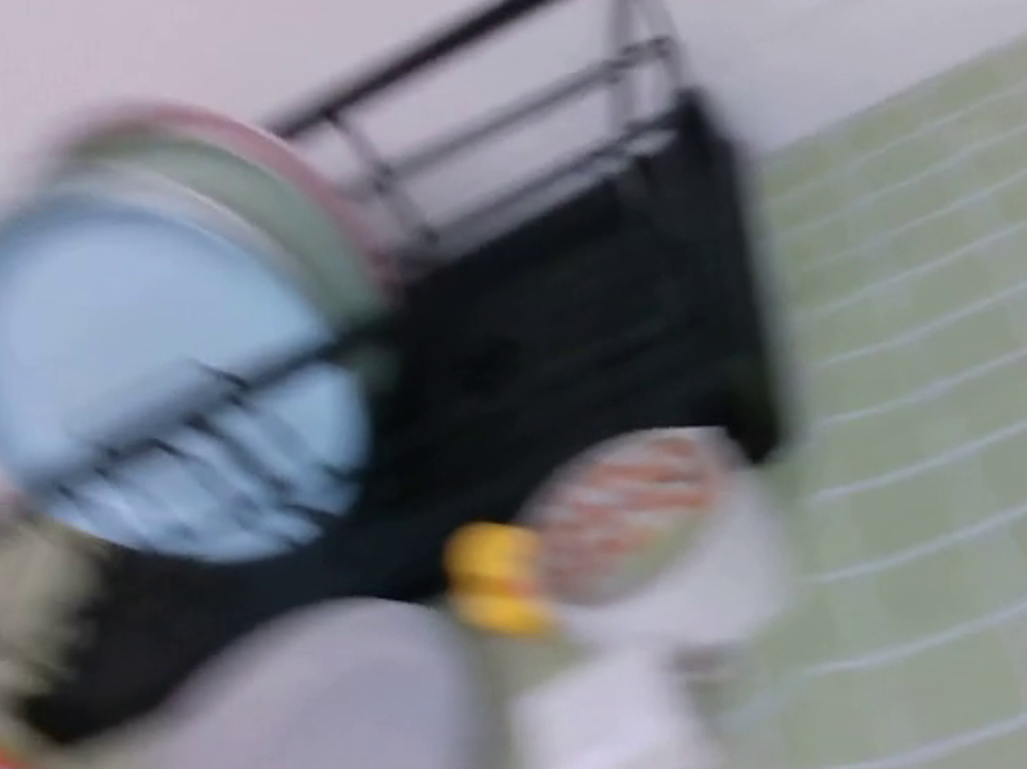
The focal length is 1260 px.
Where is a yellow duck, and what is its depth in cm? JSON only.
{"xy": [489, 555], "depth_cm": 48.9}
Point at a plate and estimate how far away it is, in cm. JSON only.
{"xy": [123, 306], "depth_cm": 57.9}
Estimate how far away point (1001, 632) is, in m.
0.374
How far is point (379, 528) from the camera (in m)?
0.552
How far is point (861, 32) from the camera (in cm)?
62.6
